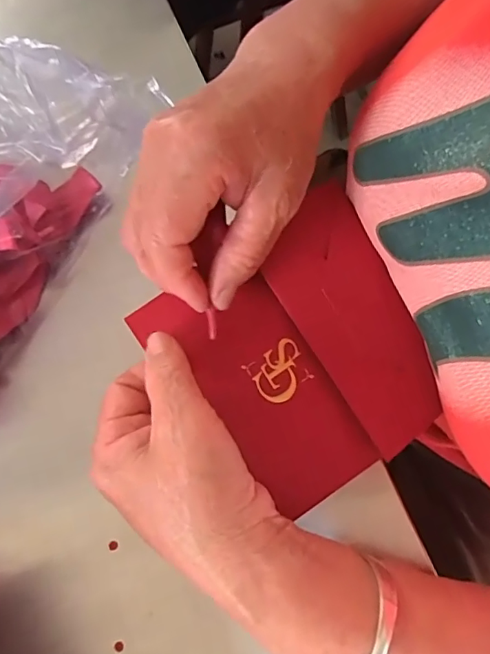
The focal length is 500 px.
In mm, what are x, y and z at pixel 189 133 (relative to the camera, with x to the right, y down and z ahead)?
(-22, -77, 198)

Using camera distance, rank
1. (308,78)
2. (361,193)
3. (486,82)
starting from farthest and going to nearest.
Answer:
(361,193), (308,78), (486,82)

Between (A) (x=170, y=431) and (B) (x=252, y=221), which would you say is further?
(B) (x=252, y=221)

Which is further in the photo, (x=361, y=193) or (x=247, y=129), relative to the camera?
(x=361, y=193)

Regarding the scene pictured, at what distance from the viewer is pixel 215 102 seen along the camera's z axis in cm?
20.6

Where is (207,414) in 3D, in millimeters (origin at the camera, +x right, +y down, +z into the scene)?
(-16, 37, 210)

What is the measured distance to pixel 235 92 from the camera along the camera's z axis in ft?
0.697

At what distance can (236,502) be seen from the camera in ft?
0.653

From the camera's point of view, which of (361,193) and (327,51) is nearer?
(327,51)

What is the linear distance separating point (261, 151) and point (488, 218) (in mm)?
97

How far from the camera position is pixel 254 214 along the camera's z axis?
22.6 centimetres

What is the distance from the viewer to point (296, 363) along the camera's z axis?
10.30 inches

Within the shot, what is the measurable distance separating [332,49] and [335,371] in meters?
0.155

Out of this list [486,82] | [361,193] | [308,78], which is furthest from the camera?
[361,193]

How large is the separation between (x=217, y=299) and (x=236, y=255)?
23 mm

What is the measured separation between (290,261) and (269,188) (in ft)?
0.174

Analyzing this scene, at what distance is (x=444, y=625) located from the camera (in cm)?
20.6

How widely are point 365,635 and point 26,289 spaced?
26.1 cm

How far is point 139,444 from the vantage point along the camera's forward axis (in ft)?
0.707

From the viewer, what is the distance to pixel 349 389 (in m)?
0.264

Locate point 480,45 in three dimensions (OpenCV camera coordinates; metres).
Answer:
(0.092, -0.109, 0.194)

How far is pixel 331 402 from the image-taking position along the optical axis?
0.865 feet

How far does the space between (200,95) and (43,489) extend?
0.277 metres
